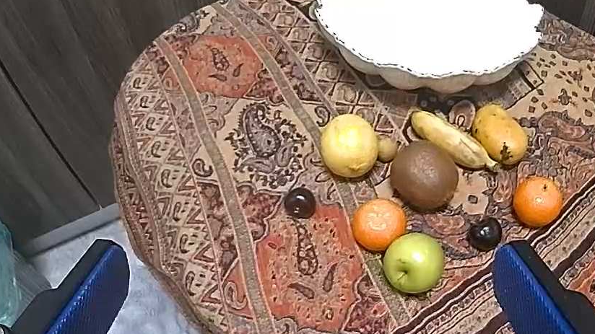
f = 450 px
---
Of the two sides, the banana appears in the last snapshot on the right.
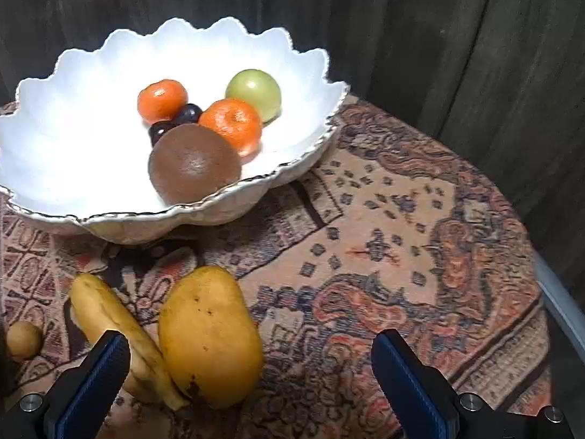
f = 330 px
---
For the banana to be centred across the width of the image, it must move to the right.
